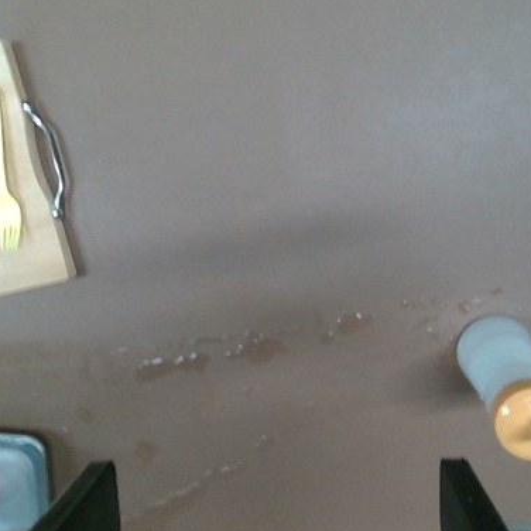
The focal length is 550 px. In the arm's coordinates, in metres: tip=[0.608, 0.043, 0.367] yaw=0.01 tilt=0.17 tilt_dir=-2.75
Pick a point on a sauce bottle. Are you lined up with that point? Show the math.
Sauce bottle: at (510, 379)
Going straight down, the gripper lands at: (362, 260)
Gap right in the picture: about 0.114 m
Gap up in the picture: about -0.061 m
Picture right, in the arm's axes = (cos(yaw), sin(yaw)) = (cos(0.01), sin(0.01)) = (1.000, 0.010)
Picture up, in the arm's axes = (-sin(yaw), cos(yaw)) = (-0.010, 1.000)
Move = gap right * picture right + gap up * picture up = 0.114 * (1.000, 0.010) + (-0.061) * (-0.010, 1.000) = (0.115, -0.060) m
Goal = tip + move = (0.608, 0.043) + (0.115, -0.060) = (0.723, -0.017) m
Distance to move = sqrt(0.115^2 + (-0.060)^2) = 0.130 m
Lined up (within 0.02 m)? 0.130 >= 0.02, so no
